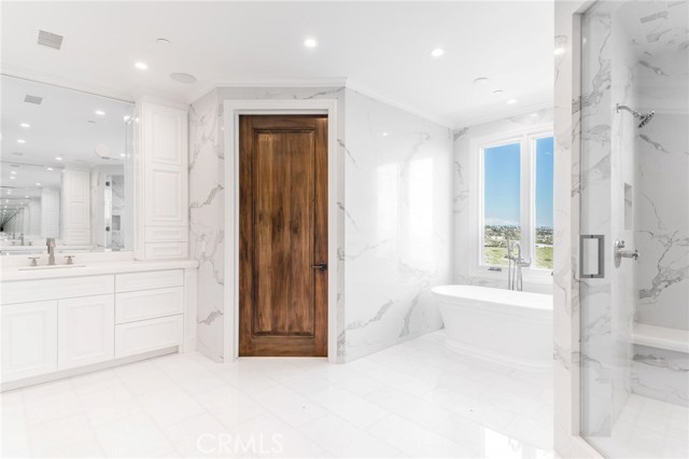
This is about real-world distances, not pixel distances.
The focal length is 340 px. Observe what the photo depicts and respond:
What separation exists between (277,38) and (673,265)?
264 centimetres

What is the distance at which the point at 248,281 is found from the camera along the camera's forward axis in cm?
321

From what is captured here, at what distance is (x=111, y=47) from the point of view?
2.54 metres

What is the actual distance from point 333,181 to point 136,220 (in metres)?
1.96

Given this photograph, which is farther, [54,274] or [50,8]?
[54,274]

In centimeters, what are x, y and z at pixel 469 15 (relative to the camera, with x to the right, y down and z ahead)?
(80, -137, 221)

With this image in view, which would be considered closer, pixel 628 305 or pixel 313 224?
pixel 628 305

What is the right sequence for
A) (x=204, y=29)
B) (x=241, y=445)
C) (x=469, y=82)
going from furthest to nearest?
(x=469, y=82)
(x=204, y=29)
(x=241, y=445)

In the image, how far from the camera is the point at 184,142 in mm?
3566

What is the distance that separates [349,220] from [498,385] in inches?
71.5

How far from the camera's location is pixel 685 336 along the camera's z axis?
59.7 inches

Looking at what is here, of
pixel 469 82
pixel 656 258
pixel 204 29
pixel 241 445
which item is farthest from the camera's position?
pixel 469 82

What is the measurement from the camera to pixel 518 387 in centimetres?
267

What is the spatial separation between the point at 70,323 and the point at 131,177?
4.61 feet

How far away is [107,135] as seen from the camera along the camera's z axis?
134 inches

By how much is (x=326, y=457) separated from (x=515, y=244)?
3.11 metres

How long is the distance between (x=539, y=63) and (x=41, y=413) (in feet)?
14.6

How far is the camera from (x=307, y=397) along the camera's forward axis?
2.49 metres

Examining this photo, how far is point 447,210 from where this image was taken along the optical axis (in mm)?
4395

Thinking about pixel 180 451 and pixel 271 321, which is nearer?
pixel 180 451

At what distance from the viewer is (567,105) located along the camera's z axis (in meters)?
1.76

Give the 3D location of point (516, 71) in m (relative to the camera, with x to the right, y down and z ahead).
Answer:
(1.49, -1.37, 3.00)

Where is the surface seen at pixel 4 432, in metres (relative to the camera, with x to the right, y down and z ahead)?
(-2.02, 1.20, 2.05)
